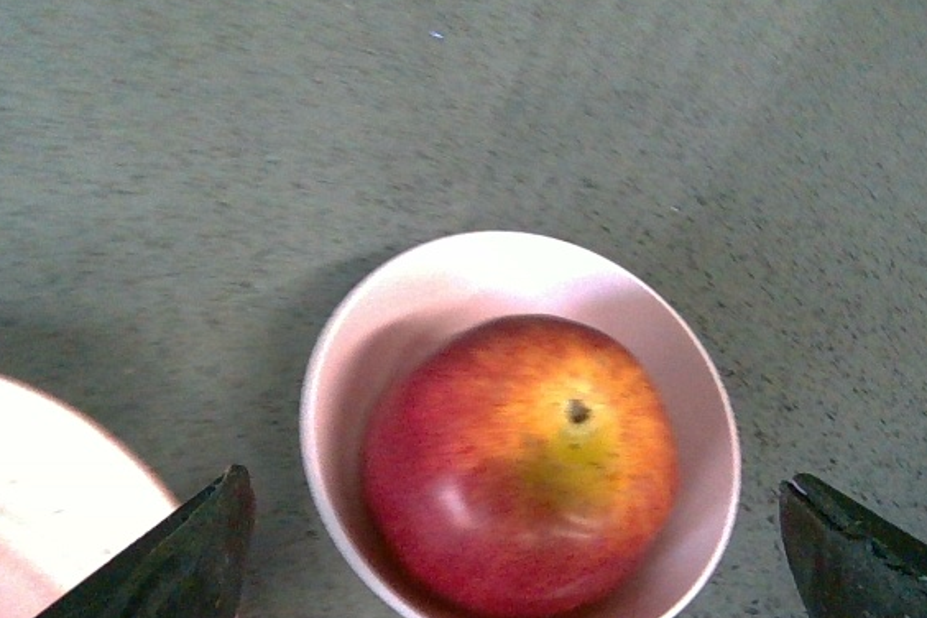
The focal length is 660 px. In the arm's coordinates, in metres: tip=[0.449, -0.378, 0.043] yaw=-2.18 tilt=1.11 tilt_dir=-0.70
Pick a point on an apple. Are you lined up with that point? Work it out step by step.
Apple: at (518, 464)
Spot straight below the gripper: (439, 582)
Error right in the picture: about 0.012 m
Error up in the picture: about 0.019 m
Picture right, in the arm's axes = (cos(yaw), sin(yaw)) = (cos(-2.18), sin(-2.18)) = (-0.572, -0.820)
Picture up, in the arm's axes = (-sin(yaw), cos(yaw)) = (0.820, -0.572)
Move = error right * picture right + error up * picture up = 0.012 * (-0.572, -0.820) + 0.019 * (0.820, -0.572) = (0.009, -0.021) m
New position = tip + move = (0.449, -0.378) + (0.009, -0.021) = (0.458, -0.399) m
Distance to move = sqrt(0.009^2 + (-0.021)^2) = 0.023 m
Lined up (within 0.02 m)? 0.023 >= 0.02, so no
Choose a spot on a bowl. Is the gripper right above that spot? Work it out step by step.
Bowl: at (378, 339)
Spot straight below the gripper: (439, 582)
Error right in the picture: about -0.017 m
Error up in the picture: about 0.068 m
Picture right, in the arm's axes = (cos(yaw), sin(yaw)) = (cos(-2.18), sin(-2.18)) = (-0.572, -0.820)
Picture up, in the arm's axes = (-sin(yaw), cos(yaw)) = (0.820, -0.572)
Move = error right * picture right + error up * picture up = -0.017 * (-0.572, -0.820) + 0.068 * (0.820, -0.572) = (0.065, -0.025) m
New position = tip + move = (0.449, -0.378) + (0.065, -0.025) = (0.514, -0.403) m
Distance to move = sqrt(0.065^2 + (-0.025)^2) = 0.070 m
Lined up (within 0.02 m)? 0.070 >= 0.02, so no
